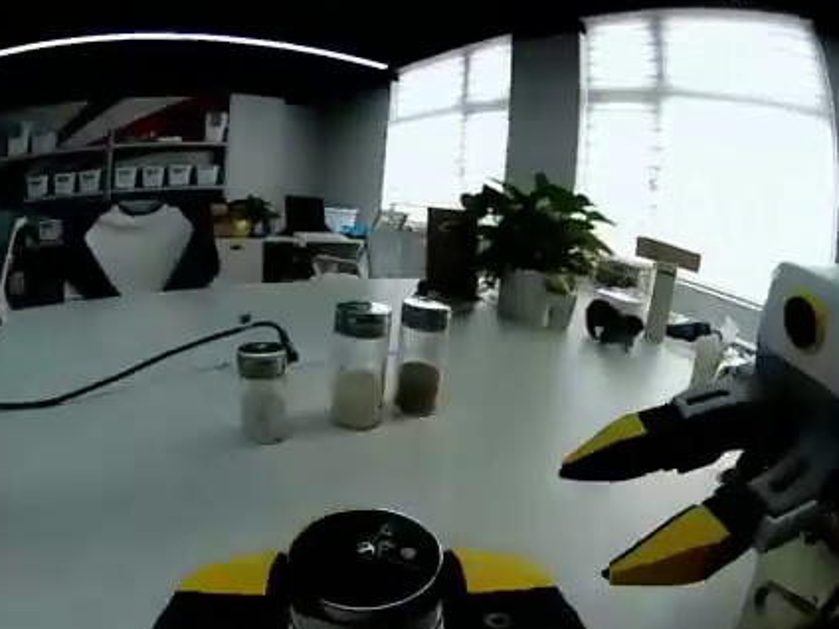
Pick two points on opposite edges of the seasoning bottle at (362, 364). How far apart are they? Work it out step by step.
True size ≈ 4.9 cm
Edge pixels: (335, 364), (385, 365)
Apparent size = √((385 − 335)² + (365 − 364)²) = 50 px
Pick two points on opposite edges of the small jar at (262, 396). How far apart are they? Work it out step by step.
True size ≈ 9.3 cm
Edge pixels: (261, 342), (264, 441)
Apparent size = √((264 − 261)² + (441 − 342)²) = 99 px
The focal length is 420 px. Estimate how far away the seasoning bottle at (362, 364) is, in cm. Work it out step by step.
Distance from the camera = focal length × true size / apparent size = 420 × 4.9 / 50 = 41.2 cm
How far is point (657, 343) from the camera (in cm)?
96.3
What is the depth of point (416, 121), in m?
3.601
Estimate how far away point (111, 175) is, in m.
3.732
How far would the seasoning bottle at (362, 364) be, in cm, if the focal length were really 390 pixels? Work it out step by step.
Distance from the camera = focal length × true size / apparent size = 390 × 4.9 / 50 = 38.2 cm
